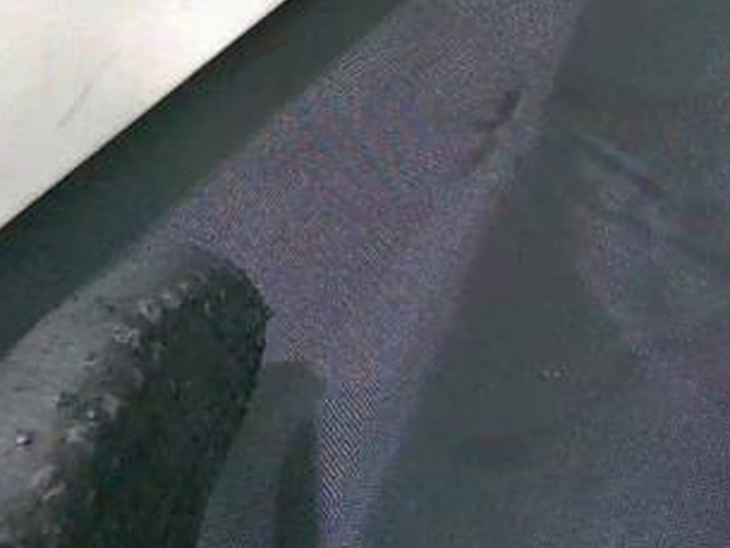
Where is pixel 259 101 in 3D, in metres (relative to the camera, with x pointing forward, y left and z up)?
(0.157, 0.017, 0.028)

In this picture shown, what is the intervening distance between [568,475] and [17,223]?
0.084 metres

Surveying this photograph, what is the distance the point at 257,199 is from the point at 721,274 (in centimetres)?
7.0

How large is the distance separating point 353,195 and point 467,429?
4.1cm

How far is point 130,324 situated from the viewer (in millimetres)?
77

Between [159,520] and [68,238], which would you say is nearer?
[159,520]

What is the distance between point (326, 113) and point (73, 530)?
0.329ft

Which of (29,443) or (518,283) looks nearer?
(29,443)

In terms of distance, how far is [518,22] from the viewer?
0.548 feet

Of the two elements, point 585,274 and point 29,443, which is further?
point 585,274

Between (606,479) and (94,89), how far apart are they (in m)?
0.086

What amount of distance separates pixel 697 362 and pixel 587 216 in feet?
0.093

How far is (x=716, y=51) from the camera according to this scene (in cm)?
16.2

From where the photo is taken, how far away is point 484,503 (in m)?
0.120

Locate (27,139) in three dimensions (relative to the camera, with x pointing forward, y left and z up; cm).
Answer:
(13.2, 4.4, 1.8)

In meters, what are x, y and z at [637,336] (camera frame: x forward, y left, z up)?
(0.133, -0.038, -0.009)

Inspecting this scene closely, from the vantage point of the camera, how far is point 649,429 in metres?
0.124

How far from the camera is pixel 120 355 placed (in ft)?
0.245

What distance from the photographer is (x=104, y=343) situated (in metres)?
0.075

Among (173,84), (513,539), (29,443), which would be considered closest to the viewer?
(29,443)

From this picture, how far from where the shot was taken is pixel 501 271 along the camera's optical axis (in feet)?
0.460

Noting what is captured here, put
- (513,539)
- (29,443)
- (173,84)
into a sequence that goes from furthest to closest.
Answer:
(173,84)
(513,539)
(29,443)

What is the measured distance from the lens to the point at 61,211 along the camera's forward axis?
14.5 centimetres
